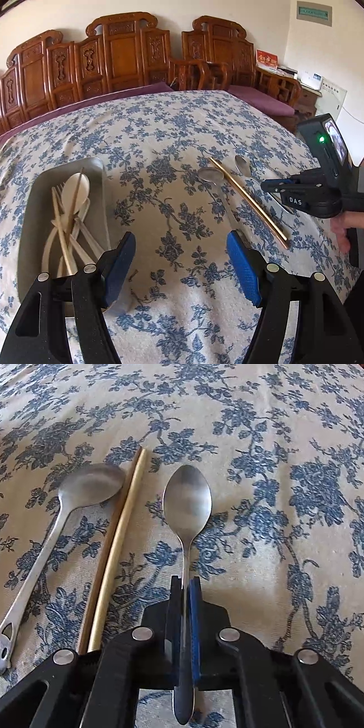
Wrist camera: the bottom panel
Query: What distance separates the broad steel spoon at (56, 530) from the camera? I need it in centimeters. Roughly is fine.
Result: About 15 centimeters.
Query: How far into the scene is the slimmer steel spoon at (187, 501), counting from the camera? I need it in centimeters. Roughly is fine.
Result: About 15 centimeters.
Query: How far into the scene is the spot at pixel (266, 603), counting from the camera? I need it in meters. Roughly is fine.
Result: About 0.13 meters.
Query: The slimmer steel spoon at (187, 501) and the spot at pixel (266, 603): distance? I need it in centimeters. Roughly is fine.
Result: About 8 centimeters.
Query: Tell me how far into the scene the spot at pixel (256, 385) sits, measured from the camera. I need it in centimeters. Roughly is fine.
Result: About 24 centimeters.
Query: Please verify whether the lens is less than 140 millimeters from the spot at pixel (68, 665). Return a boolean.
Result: True
